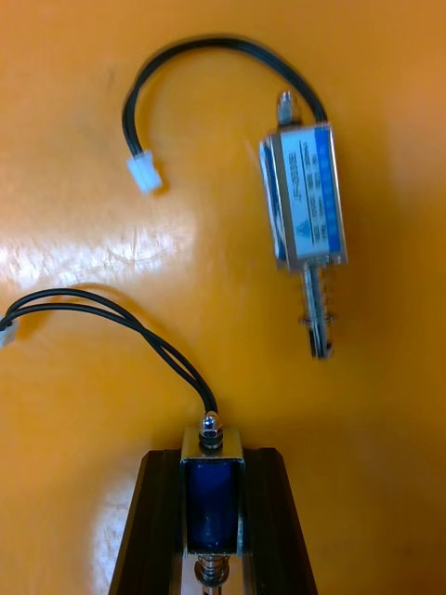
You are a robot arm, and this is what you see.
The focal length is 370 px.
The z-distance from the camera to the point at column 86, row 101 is 3.6 in.
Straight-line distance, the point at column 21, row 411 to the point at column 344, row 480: 3.7 in.
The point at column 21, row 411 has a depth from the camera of 4.1 in.
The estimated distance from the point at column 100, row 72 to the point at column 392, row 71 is 2.9 in.
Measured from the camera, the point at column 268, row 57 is 3.4 in away.
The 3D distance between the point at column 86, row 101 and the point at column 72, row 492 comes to 4.3 in.
